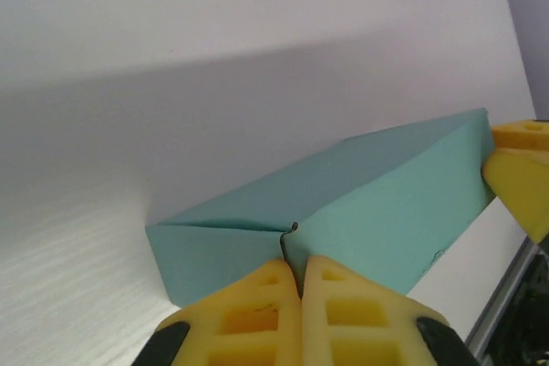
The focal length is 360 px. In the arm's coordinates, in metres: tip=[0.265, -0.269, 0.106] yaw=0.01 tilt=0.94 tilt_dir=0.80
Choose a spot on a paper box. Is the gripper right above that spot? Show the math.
Paper box: at (392, 203)
Where the gripper would land: (217, 263)
Offset right in the picture ≈ 0.041 m
Offset up in the picture ≈ 0.020 m
Picture right, in the arm's axes = (cos(yaw), sin(yaw)) = (cos(0.01), sin(0.01)) = (1.000, 0.010)
Picture up, in the arm's axes = (-sin(yaw), cos(yaw)) = (-0.010, 1.000)
Move = offset right × picture right + offset up × picture up = 0.041 × (1.000, 0.010) + 0.020 × (-0.010, 1.000) = (0.041, 0.020) m
Goal = tip + move = (0.265, -0.269) + (0.041, 0.020) = (0.306, -0.249) m
Length of the move = √(0.041² + 0.020²) = 0.046 m
Lined up (within 0.02 m)? 0.046 ≥ 0.02, so no
